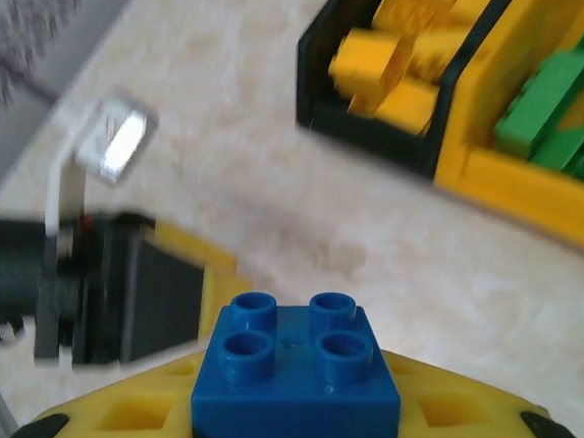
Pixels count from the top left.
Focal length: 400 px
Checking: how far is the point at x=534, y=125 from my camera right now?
23.2 centimetres

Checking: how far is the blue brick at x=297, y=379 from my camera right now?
6.0 centimetres

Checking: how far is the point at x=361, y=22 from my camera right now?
30.7 centimetres

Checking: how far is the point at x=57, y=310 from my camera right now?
17.3 centimetres

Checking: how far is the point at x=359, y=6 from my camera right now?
29.8 centimetres

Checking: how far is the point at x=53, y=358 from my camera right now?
17.4 centimetres

